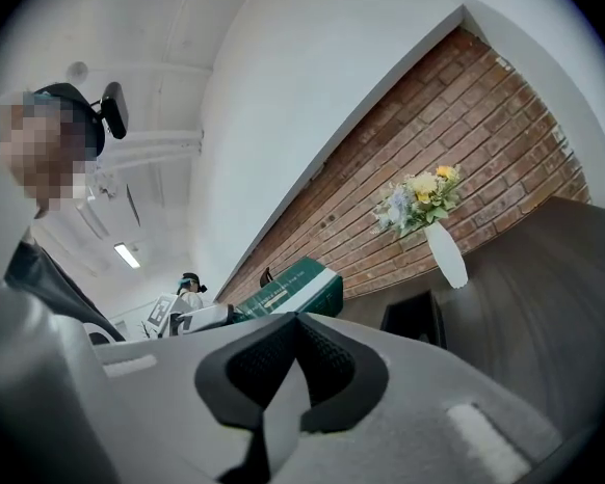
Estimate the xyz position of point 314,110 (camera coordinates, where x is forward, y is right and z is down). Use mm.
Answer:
(524, 52, -531)

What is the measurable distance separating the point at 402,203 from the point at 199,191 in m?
2.195

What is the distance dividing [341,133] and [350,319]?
0.770 meters

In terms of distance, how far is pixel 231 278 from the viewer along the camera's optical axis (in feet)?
6.752

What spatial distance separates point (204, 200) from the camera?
1.689 m

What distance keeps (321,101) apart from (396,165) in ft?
1.272

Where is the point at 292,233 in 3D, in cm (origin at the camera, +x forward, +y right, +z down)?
(102.5, -6.5, -5.8)

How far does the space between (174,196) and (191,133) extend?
130.7 cm

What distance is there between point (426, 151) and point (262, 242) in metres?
1.223

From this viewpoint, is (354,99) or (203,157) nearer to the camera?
(354,99)

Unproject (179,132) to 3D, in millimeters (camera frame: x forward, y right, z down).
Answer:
(1163, -1272, -1140)

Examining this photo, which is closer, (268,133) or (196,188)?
(268,133)

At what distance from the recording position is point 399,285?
24.86 inches

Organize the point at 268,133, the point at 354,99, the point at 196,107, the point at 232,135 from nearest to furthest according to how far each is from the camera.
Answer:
the point at 354,99 → the point at 268,133 → the point at 232,135 → the point at 196,107

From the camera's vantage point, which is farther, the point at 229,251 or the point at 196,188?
the point at 196,188

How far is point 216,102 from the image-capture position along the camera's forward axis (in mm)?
976

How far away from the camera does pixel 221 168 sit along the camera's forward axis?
3.820ft

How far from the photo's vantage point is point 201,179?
159.8cm

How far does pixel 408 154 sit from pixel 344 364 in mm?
684

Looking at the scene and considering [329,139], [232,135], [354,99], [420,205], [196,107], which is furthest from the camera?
[196,107]

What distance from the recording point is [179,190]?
2034 millimetres

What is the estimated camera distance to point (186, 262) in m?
3.620

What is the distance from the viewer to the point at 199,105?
118.6 centimetres
